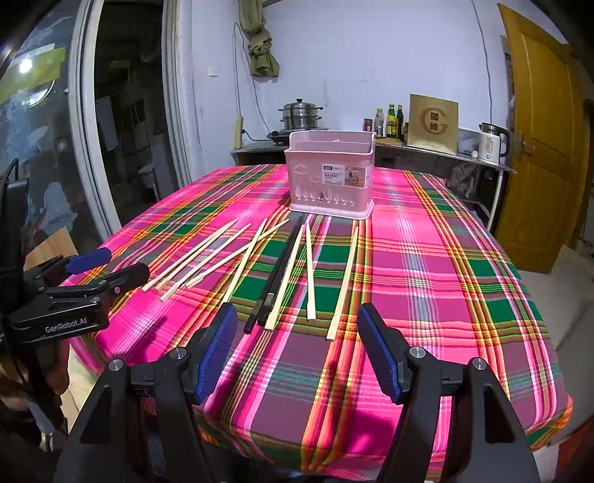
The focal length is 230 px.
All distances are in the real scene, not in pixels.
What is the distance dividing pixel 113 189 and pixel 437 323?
3.476 metres

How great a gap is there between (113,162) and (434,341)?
345.4cm

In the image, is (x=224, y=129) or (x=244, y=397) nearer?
(x=244, y=397)

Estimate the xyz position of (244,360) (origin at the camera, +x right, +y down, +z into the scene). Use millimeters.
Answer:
(-43, 92, 171)

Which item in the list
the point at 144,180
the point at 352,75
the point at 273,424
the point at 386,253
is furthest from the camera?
the point at 144,180

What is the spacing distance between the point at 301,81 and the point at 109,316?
1865 millimetres

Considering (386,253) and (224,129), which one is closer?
(386,253)

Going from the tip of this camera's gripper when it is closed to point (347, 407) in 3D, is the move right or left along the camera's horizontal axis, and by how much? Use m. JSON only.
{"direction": "right", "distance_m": 0.036}

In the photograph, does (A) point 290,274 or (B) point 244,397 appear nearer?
(B) point 244,397

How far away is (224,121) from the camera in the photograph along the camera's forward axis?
126.9 centimetres

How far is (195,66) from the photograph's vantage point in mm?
919

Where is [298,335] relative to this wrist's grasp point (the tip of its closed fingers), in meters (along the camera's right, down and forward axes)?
(0.002, 0.039, 0.061)

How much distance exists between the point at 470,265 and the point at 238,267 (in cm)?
30.6

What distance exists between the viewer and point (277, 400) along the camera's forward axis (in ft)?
0.460

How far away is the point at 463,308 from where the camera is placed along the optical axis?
18.7 cm

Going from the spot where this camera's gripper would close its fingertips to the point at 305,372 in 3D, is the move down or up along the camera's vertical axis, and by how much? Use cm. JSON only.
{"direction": "down", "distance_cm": 5.9}

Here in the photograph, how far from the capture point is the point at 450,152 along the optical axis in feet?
3.191

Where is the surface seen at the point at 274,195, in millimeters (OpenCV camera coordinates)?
(-46, -116, 490)

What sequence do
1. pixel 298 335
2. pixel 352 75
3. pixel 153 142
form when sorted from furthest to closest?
1. pixel 153 142
2. pixel 352 75
3. pixel 298 335

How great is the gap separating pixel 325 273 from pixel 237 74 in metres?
1.637

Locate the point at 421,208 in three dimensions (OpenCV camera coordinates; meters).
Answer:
(0.247, -0.080, 0.394)

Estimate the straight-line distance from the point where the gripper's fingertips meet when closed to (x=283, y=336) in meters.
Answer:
0.075

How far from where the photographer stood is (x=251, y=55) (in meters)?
1.280

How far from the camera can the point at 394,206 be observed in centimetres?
40.5

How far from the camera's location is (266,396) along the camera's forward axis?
0.470 feet

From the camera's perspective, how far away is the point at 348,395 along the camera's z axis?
0.138 meters

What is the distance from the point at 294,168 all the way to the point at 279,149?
3.418 feet
